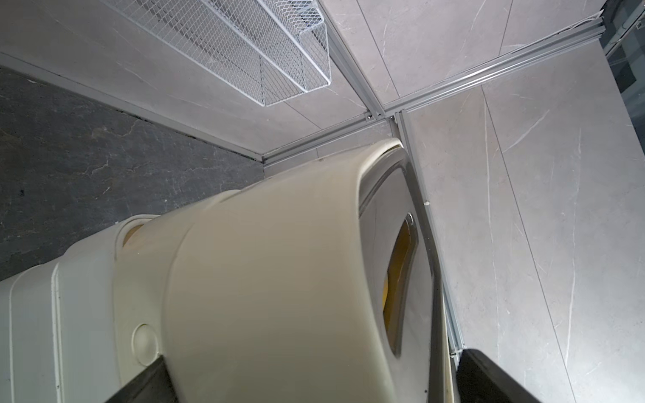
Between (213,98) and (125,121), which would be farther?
(213,98)

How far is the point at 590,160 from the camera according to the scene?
65.6 cm

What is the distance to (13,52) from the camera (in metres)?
0.435

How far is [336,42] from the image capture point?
0.540m

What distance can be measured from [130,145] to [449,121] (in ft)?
2.552

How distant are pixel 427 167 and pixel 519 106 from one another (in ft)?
0.839

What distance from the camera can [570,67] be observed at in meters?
0.691

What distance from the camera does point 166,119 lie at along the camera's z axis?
65.7 centimetres

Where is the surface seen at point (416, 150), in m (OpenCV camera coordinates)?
(0.272, -0.136, 0.829)

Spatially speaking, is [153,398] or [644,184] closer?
[153,398]

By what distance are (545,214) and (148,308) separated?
0.826 m

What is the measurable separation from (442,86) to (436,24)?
245mm

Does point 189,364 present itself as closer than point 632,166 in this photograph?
Yes

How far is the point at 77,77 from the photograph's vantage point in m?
0.505

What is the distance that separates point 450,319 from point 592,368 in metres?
0.288

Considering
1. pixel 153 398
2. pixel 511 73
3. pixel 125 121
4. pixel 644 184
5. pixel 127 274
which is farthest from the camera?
pixel 511 73

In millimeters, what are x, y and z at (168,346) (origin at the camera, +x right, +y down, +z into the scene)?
(-47, 42, 86)

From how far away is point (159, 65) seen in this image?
1.737 ft

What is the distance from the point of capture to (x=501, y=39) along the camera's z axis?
664mm

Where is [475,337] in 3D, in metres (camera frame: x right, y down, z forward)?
(0.387, 0.323, 0.716)

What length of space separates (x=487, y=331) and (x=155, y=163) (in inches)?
33.90

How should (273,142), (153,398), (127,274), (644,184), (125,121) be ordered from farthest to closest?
(273,142), (644,184), (125,121), (127,274), (153,398)

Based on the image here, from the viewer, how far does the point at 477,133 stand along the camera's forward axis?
30.16 inches
